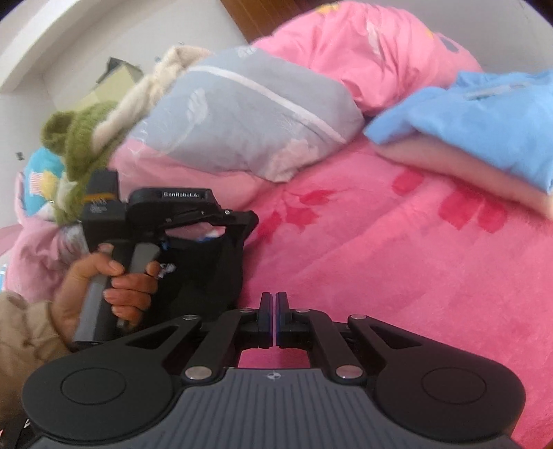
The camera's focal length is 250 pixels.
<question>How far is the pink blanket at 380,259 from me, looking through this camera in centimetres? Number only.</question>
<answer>16.6</answer>
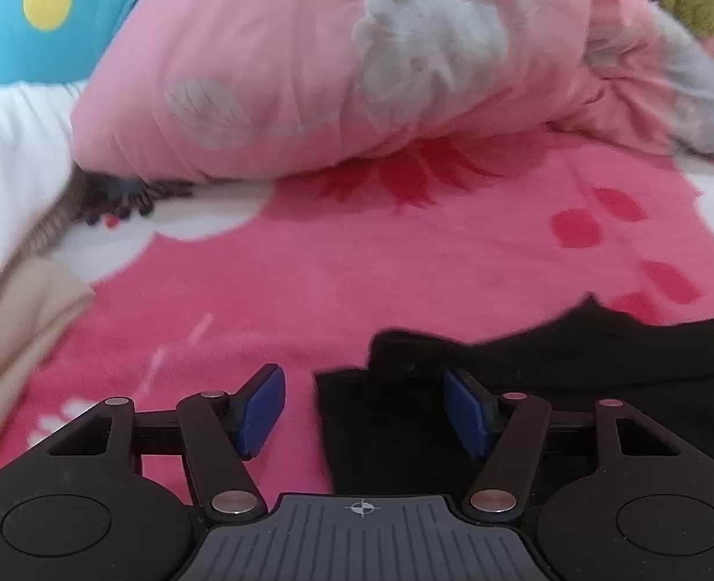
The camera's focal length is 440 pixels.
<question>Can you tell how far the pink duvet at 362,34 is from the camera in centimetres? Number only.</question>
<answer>20.1</answer>
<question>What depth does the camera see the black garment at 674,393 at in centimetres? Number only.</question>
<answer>16.8</answer>
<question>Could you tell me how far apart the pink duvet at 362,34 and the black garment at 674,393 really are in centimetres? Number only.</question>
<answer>24.2</answer>
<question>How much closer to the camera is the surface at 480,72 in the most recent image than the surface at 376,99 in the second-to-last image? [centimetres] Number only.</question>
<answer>14.7</answer>
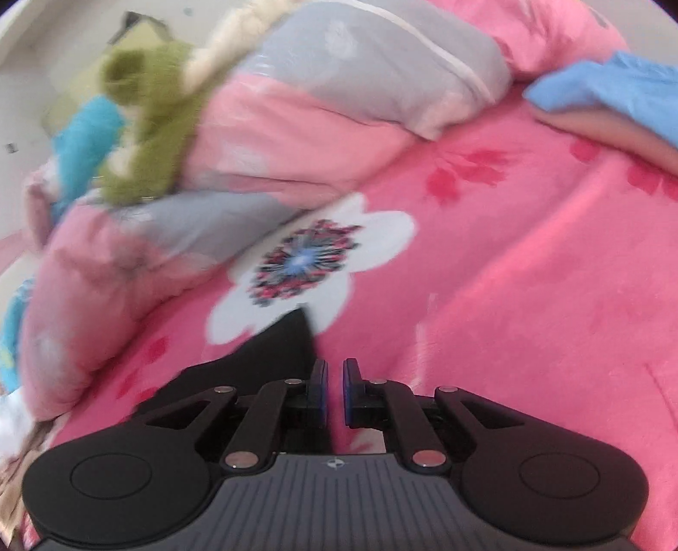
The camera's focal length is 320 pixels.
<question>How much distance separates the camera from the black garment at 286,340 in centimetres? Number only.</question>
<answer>22.3</answer>
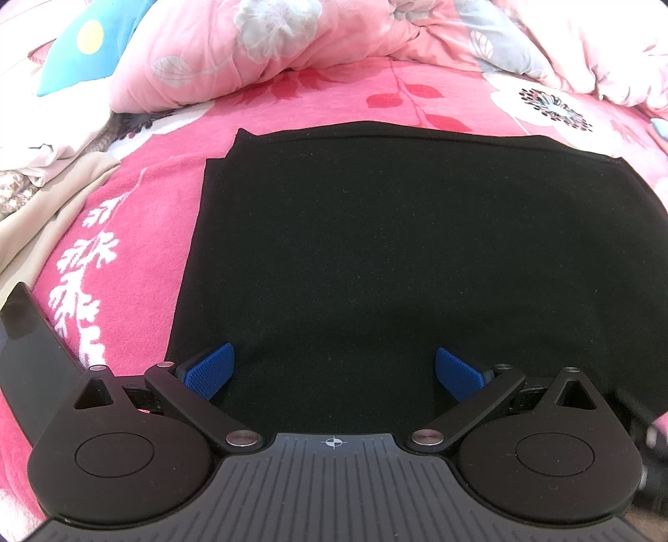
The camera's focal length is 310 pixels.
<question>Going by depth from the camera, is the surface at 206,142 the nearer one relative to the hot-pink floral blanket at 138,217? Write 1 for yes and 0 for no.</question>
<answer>0</answer>
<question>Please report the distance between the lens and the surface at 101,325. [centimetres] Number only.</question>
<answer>15.5</answer>
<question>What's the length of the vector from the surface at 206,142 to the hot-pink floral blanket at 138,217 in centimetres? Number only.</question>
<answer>11.0</answer>
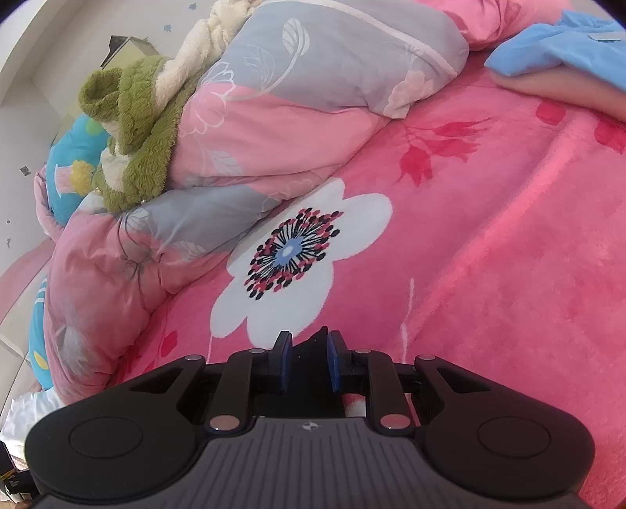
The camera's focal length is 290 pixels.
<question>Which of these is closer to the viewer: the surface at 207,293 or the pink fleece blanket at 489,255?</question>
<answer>pink fleece blanket at 489,255</answer>
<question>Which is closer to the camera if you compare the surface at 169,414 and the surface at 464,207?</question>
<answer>surface at 169,414</answer>
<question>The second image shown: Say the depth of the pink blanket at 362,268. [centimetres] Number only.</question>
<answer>23.6</answer>
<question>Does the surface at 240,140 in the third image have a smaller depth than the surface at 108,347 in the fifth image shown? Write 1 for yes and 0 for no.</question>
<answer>1</answer>
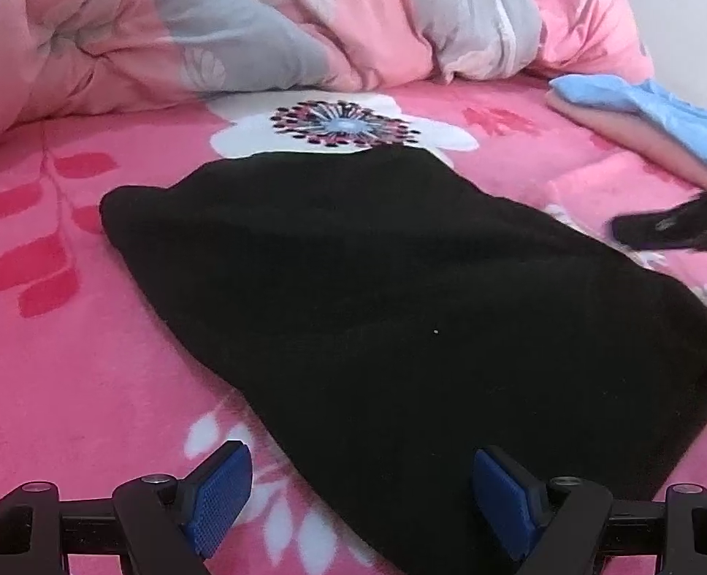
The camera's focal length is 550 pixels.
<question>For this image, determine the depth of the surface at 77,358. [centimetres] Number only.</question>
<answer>19.8</answer>
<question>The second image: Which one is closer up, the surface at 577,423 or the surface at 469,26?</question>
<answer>surface at 577,423</answer>
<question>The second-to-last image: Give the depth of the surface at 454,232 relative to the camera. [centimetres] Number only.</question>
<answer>18.7</answer>
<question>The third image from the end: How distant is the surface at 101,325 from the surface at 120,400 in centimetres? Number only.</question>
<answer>12.6</answer>
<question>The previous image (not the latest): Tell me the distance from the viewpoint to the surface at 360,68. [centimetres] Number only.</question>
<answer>29.0</answer>
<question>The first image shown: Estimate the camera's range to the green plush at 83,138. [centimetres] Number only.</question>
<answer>30.6</answer>
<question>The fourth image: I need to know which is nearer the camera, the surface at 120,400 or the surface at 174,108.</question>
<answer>surface at 120,400</answer>
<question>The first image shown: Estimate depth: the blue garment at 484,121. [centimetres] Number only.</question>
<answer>12.5</answer>
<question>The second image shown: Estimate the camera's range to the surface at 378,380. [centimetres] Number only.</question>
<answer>16.1</answer>
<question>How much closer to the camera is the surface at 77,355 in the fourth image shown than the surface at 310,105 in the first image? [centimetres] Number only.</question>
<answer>20.6</answer>
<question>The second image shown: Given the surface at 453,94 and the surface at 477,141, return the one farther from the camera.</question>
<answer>surface at 477,141</answer>
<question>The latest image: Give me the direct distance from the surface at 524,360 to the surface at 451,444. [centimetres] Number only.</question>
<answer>5.3</answer>
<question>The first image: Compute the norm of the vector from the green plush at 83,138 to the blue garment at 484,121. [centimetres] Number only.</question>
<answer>49.4</answer>
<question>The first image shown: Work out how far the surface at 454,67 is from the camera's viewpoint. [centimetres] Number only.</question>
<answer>29.0</answer>
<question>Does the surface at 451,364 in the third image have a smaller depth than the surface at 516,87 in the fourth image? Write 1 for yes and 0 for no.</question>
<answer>1</answer>
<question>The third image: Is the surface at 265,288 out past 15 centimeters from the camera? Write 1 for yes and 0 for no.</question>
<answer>1</answer>
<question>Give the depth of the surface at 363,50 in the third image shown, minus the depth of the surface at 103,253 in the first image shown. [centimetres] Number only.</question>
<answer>11.4</answer>
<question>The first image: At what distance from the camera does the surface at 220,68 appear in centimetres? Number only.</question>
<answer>32.7</answer>
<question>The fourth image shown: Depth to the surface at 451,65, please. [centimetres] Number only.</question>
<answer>37.8</answer>
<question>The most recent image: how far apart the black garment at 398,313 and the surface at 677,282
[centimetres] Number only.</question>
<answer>16.3</answer>
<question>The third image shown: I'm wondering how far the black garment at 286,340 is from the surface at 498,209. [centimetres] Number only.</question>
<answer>19.2</answer>
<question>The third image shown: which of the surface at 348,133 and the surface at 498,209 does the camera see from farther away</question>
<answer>surface at 348,133</answer>
